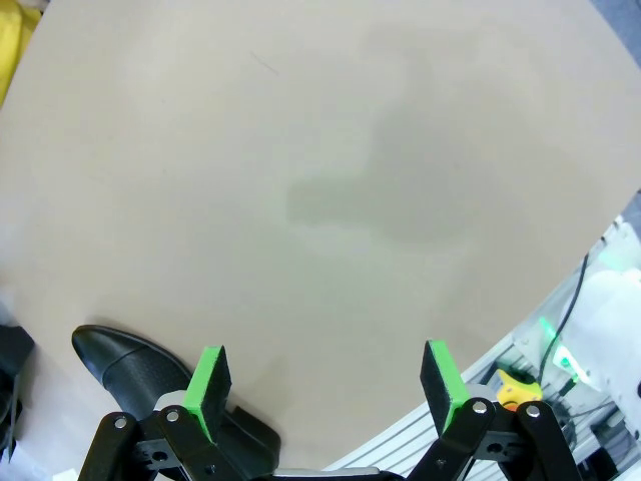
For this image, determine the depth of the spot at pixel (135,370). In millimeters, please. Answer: 327
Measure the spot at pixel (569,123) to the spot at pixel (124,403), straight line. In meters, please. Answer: 0.504
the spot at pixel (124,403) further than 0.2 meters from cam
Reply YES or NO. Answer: YES
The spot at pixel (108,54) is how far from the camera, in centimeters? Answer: 26.6
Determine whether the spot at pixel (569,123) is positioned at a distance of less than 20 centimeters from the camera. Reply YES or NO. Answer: NO
